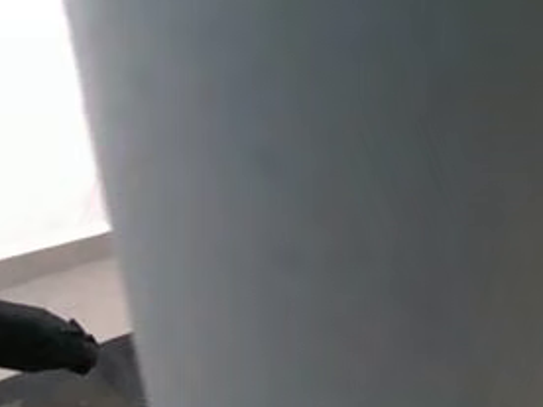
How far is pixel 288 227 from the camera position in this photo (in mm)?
49

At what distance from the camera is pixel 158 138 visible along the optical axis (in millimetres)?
52

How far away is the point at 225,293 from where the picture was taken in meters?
0.053

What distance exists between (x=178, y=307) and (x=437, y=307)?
0.74 inches

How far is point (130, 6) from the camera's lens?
4.9cm

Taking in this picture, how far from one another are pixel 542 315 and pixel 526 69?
1.5cm

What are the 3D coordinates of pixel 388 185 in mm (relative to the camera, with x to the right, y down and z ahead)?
(7, -1, 45)

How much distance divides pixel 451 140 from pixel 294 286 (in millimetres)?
14

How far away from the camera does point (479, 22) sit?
0.133 feet

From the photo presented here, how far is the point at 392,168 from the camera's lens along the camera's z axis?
0.147ft

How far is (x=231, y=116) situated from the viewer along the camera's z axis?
0.048m

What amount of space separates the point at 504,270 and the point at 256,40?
0.019 metres

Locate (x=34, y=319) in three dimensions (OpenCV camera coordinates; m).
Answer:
(-0.090, 0.045, 0.316)

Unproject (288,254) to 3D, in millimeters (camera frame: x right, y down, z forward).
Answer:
(1, 3, 49)

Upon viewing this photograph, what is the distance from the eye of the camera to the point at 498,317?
0.047m

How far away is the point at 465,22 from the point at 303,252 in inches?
0.67

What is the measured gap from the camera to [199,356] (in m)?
0.057
